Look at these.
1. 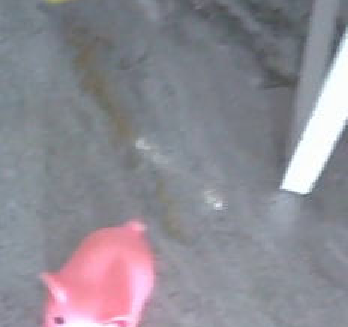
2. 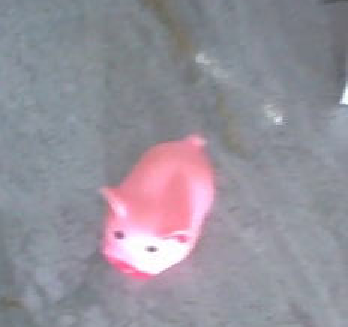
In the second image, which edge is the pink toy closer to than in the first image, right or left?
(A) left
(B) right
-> (B)
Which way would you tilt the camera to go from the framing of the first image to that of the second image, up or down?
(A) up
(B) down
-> (B)
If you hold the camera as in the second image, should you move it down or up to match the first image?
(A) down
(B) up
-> (B)
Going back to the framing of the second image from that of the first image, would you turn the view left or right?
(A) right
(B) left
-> (B)
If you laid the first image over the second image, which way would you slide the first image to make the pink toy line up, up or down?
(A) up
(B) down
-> (A)
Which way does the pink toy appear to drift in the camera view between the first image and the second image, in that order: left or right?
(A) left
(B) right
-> (B)
